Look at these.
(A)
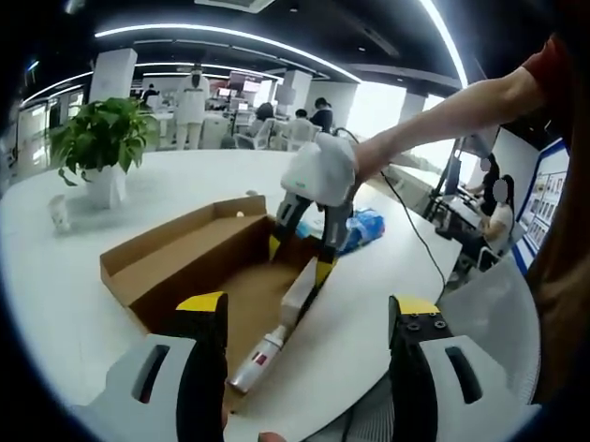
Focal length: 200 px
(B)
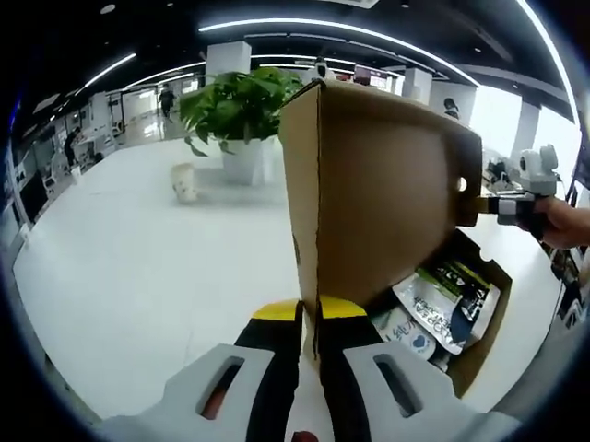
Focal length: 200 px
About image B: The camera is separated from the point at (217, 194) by forty-five centimetres.
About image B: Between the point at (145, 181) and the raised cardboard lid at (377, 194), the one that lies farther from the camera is the point at (145, 181).
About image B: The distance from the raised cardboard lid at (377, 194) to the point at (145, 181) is seventy-one centimetres.
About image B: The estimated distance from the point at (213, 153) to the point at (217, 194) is thirty-five centimetres.
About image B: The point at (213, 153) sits seventy centimetres from the camera.
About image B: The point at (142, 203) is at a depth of forty centimetres.
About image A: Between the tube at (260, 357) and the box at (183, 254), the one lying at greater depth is the box.
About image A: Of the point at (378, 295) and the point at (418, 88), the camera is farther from the point at (418, 88).
